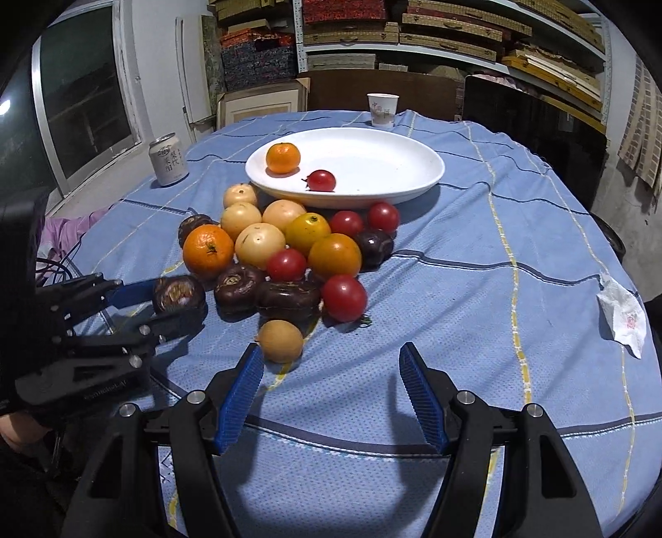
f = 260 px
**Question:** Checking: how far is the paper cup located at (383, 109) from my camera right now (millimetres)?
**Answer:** That's 480 mm.

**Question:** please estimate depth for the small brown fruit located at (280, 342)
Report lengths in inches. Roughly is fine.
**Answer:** I'd estimate 5 in.

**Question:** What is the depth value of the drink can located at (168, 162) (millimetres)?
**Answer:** The drink can located at (168, 162) sits about 341 mm away.

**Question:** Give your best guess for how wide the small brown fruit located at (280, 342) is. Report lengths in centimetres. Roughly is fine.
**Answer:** Close to 3 cm.

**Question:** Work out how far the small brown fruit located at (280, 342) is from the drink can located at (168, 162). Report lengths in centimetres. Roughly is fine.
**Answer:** I get 41 cm.

